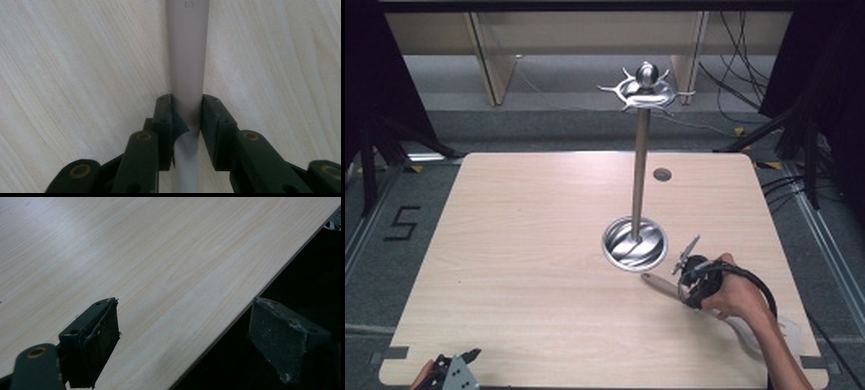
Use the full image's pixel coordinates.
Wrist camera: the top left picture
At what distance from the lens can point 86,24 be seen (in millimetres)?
107

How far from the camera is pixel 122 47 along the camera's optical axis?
10.9 centimetres

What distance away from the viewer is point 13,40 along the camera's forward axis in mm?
107

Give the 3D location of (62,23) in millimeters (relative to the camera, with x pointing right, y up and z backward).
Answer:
(-66, 45, -106)

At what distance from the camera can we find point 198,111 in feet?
0.301

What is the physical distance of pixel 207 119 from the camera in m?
0.084

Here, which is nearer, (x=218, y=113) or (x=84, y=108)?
(x=218, y=113)

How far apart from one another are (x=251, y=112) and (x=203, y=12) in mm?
73

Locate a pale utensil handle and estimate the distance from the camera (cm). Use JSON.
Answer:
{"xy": [186, 51], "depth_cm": 8.3}

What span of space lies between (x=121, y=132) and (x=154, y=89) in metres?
0.036

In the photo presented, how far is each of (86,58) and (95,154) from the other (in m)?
0.064

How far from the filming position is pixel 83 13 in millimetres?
106

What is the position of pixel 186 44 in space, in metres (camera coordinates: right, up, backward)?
(0.007, 0.024, -0.082)

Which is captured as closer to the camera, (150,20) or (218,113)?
(218,113)

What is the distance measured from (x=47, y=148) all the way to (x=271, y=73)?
15.6 cm

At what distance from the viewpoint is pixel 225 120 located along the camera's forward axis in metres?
0.073

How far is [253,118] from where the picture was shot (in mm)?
117
